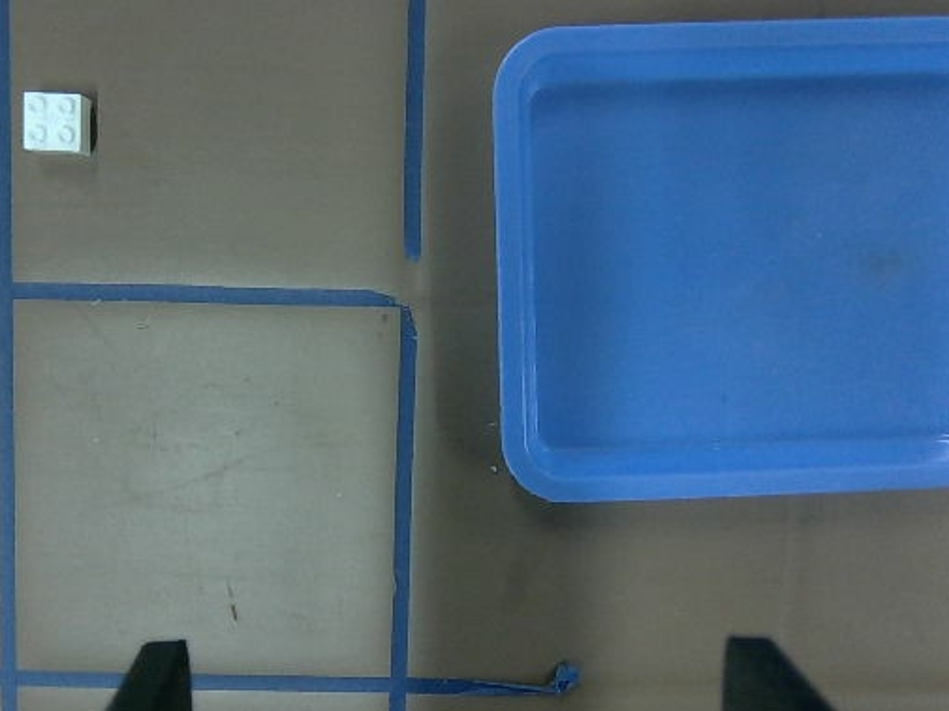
(1) Determine the physical width of the block at pixel (61,123).
A) 0.036 m
B) 0.017 m
Solution: A
